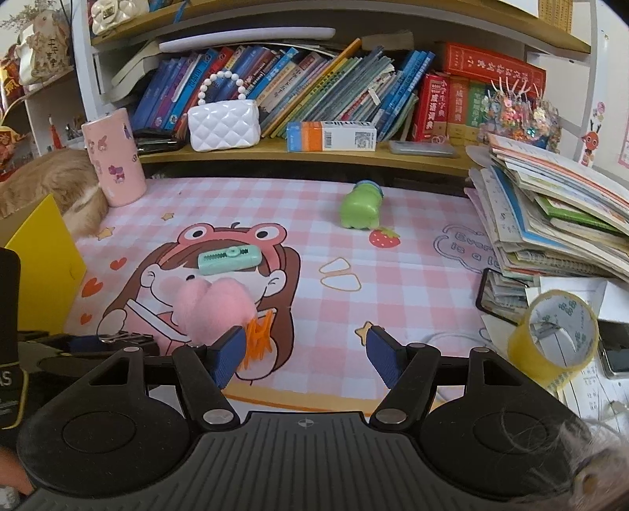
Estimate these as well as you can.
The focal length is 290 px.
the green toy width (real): 0.05 meters
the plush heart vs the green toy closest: The plush heart
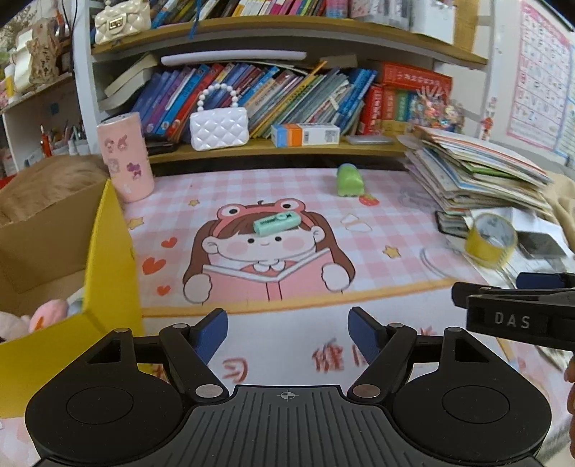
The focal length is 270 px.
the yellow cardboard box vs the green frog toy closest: The yellow cardboard box
